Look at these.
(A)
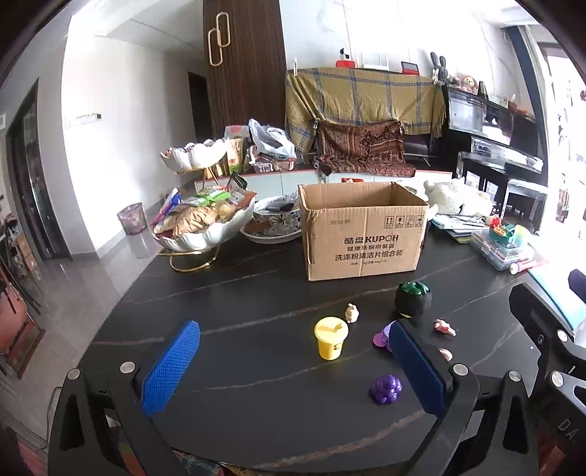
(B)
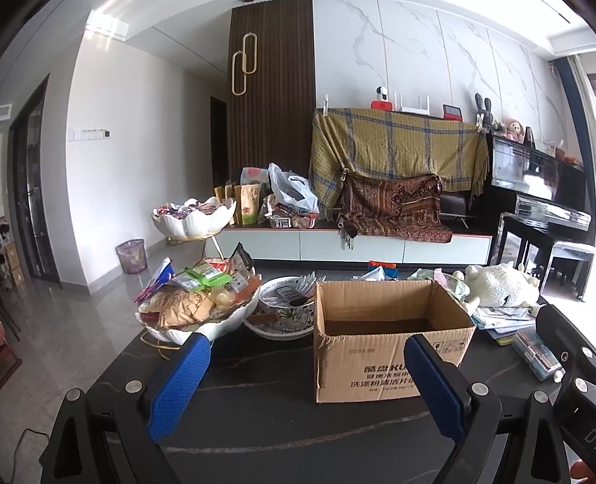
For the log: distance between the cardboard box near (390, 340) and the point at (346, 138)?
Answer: 1468 millimetres
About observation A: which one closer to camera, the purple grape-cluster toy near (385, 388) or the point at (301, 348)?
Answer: the purple grape-cluster toy near (385, 388)
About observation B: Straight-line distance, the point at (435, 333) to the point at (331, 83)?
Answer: 1817 millimetres
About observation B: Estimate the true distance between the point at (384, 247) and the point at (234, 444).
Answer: 1353 millimetres
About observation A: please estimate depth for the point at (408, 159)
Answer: 1541 millimetres
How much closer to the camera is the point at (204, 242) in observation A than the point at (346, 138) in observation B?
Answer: 1042 millimetres
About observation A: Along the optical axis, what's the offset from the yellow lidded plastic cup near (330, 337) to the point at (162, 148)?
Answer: 2215 millimetres
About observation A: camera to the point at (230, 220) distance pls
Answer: 456 millimetres
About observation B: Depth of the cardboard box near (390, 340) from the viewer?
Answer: 279 millimetres
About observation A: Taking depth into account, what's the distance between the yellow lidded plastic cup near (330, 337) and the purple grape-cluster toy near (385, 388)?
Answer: 97 millimetres
